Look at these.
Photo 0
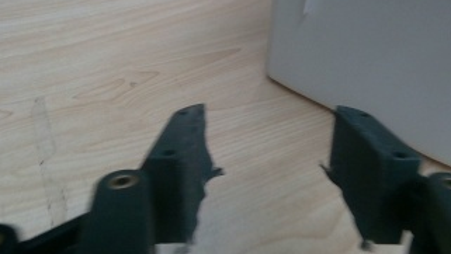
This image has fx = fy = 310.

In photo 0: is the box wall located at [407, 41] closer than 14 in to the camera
Yes
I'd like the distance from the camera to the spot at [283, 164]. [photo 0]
7.4 in
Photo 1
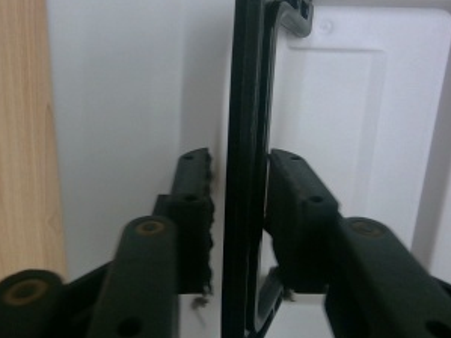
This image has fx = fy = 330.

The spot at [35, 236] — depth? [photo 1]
11.3 in
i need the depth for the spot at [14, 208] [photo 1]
11.1 in
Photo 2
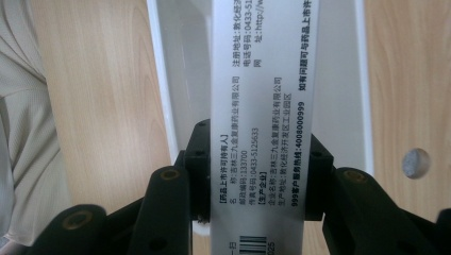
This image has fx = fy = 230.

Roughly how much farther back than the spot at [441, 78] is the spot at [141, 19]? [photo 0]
5.3 in
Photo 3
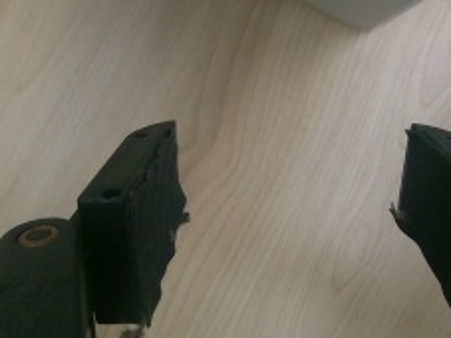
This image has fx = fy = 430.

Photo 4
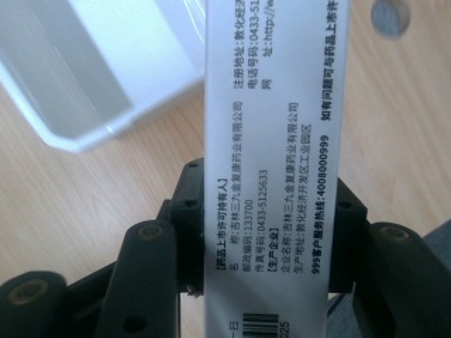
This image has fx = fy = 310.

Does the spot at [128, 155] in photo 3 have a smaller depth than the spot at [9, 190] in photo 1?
Yes
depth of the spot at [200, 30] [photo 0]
11.0 in
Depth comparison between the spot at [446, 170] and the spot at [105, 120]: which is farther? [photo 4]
The spot at [446, 170]
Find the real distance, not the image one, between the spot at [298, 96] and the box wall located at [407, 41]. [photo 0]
3.4 in
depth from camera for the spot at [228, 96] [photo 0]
8.8 in
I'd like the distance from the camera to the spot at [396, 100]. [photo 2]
13.8 in
